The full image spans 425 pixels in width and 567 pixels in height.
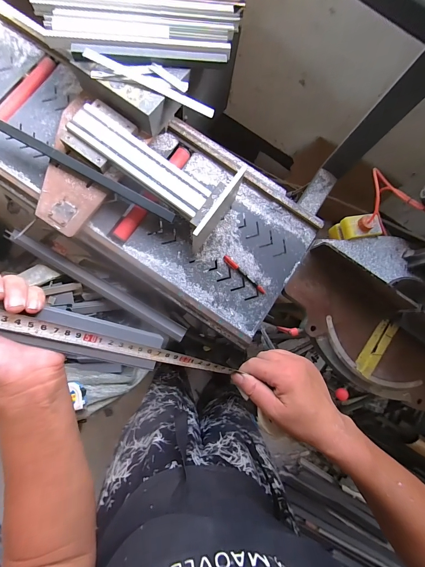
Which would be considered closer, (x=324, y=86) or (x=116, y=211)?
(x=116, y=211)

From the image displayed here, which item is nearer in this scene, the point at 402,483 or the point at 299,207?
the point at 402,483

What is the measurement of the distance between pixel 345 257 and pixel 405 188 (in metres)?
0.641

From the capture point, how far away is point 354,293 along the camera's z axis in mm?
709

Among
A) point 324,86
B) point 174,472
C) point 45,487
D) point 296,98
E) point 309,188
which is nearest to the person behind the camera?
point 45,487

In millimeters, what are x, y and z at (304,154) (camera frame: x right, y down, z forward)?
(391, -549, 1177)

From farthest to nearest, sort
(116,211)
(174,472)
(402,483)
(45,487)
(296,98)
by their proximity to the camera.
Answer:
(296,98)
(116,211)
(174,472)
(402,483)
(45,487)

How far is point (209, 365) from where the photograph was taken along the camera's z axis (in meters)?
0.316

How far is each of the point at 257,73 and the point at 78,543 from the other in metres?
1.313

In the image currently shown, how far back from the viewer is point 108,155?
650mm

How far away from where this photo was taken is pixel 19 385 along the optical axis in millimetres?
225

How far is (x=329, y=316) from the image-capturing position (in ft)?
2.385

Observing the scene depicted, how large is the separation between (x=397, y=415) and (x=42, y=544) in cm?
158.9

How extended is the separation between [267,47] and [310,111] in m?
0.262

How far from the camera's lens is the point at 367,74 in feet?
2.569

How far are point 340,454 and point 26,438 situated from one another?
0.988ft

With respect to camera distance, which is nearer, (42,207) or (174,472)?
(174,472)

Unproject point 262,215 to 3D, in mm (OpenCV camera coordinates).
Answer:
(138, -187, 760)

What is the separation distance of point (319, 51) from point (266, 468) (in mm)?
1111

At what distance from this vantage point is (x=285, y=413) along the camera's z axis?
296mm

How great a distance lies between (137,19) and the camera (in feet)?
2.198

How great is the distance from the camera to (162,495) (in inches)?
14.56

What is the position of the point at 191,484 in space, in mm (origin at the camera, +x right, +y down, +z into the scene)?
(-29, 277, 382)
